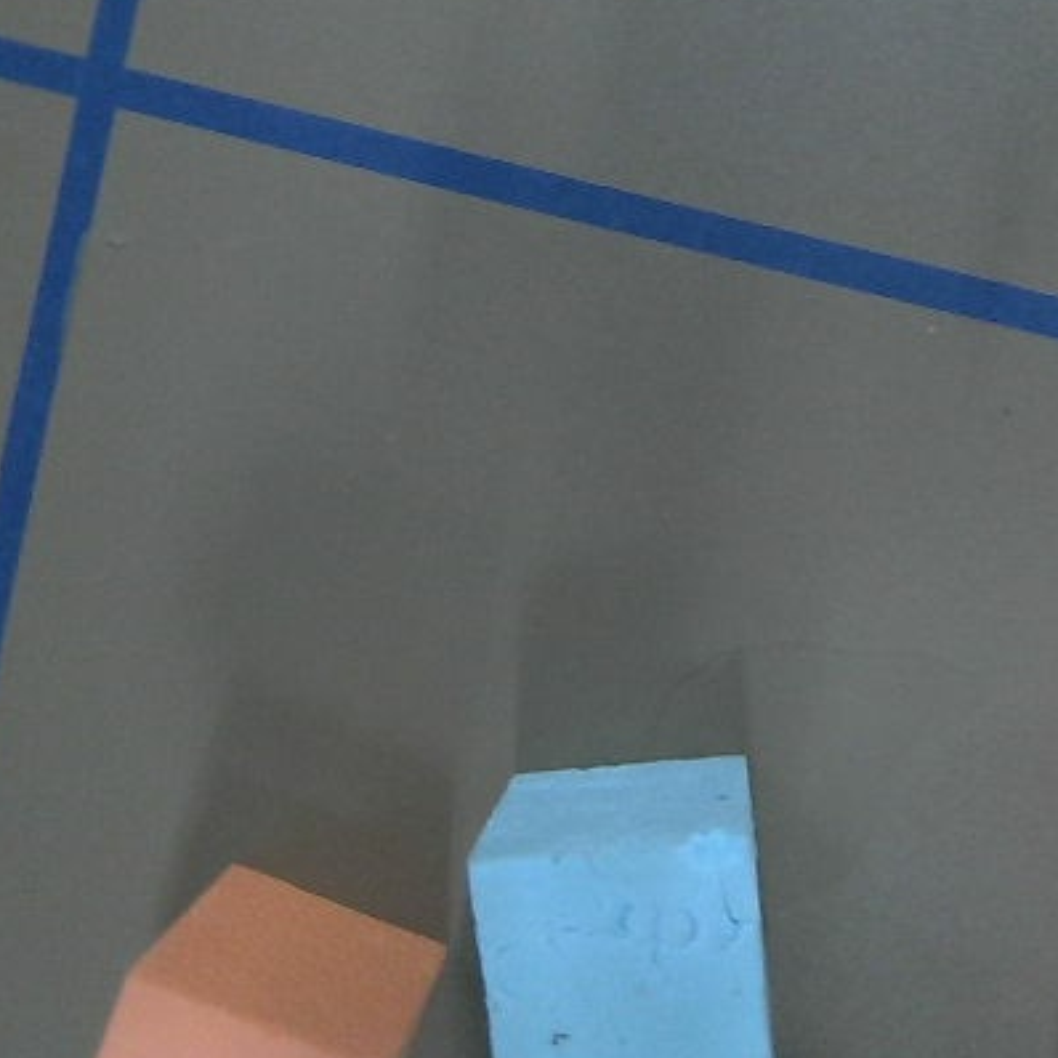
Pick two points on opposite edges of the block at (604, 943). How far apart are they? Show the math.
Actual size ≈ 5.8 cm
Edges: (481, 954), (759, 931)
Apparent size = √((759 - 481)² + (954 - 931)²) = 279 px
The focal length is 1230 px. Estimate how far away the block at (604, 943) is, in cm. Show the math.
Depth = focal length · actual size / apparent size = 1230 · 5.8 / 279 = 25.6 cm
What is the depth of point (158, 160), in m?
0.31
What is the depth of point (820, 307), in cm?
30.3
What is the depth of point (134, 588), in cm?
31.6
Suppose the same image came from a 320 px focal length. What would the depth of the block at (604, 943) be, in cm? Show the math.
Depth = focal length · actual size / apparent size = 320 · 5.8 / 279 = 6.7 cm
